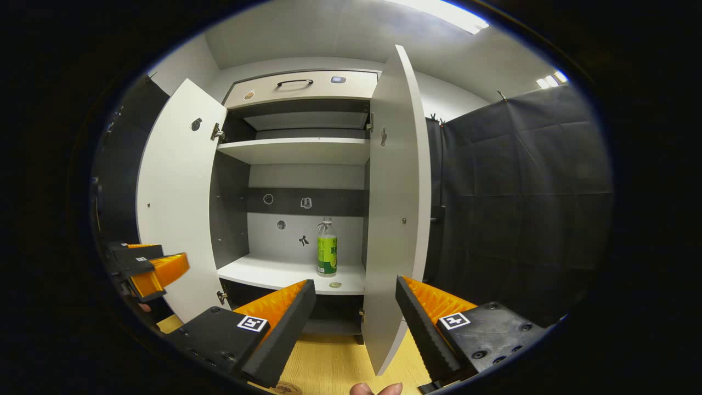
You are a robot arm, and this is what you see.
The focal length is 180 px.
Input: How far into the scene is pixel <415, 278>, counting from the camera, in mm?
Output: That's 165mm.
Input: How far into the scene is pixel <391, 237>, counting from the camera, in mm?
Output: That's 248mm.
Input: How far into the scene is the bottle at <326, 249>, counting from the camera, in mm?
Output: That's 516mm.
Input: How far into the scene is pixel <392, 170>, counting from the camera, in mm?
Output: That's 253mm.
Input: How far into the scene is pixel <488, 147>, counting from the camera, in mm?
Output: That's 758mm.
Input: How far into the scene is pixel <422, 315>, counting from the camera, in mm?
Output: That's 75mm.
